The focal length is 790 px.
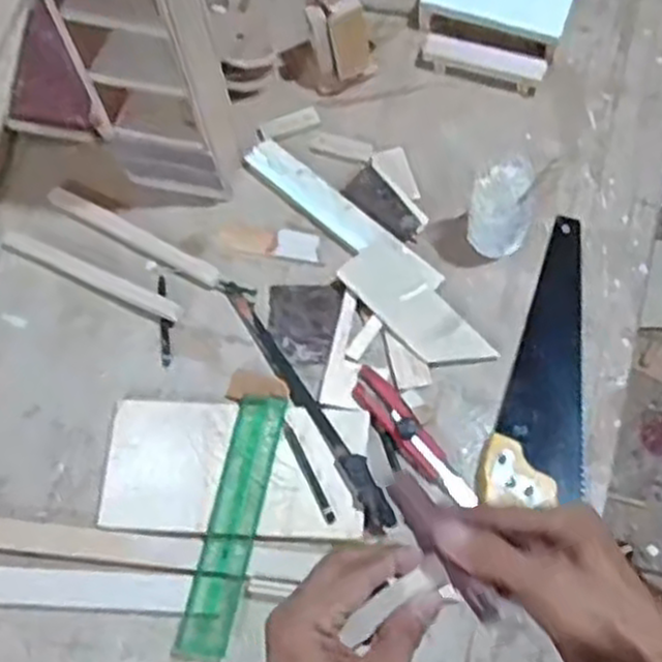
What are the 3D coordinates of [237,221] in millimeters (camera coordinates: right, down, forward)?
(-95, -109, 908)

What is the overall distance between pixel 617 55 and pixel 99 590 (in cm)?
83.0

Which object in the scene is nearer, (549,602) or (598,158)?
(549,602)

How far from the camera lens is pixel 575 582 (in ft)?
1.165

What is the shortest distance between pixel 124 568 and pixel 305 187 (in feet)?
1.455

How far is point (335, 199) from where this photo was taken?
2.950 feet

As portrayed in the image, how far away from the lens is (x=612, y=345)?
2.632 feet

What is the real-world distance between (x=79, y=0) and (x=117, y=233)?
23.9 centimetres

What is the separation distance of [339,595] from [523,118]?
2.376 ft

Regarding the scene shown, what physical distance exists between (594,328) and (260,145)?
16.63 inches

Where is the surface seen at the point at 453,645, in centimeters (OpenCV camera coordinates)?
(11.2, 28.7, 67.5)

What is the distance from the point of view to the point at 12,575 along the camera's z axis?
74.9cm

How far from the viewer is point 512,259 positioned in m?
0.858

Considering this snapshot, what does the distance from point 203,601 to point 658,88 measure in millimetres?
769

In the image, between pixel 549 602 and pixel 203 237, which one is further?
pixel 203 237

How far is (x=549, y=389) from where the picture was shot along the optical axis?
0.781m

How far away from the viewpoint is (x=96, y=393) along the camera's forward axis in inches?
32.86

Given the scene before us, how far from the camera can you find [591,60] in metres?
0.982

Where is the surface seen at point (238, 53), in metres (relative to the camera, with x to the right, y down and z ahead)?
(-0.093, -0.290, 0.950)

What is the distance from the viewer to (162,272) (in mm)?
881
